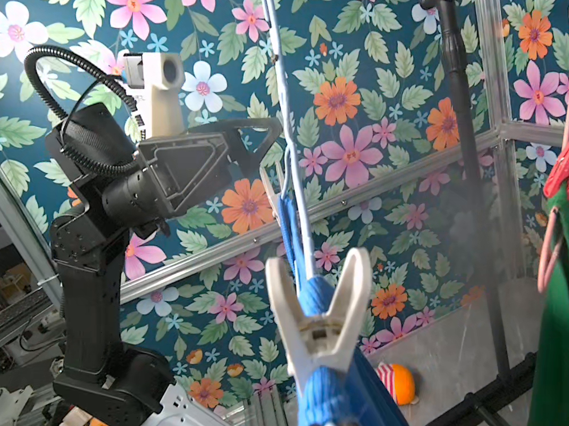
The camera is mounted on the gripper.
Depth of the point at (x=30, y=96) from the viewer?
71.4 cm.
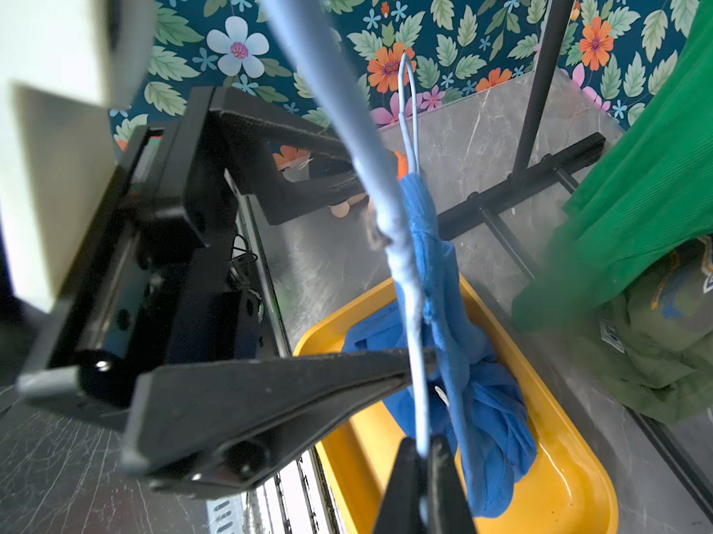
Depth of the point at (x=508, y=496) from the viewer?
35.2 cm.
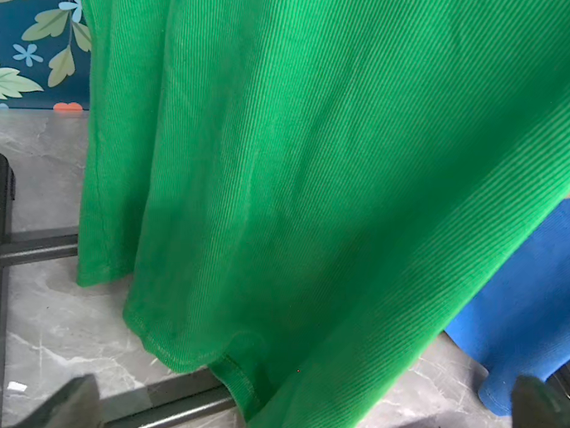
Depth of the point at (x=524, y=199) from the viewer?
13.2 cm.
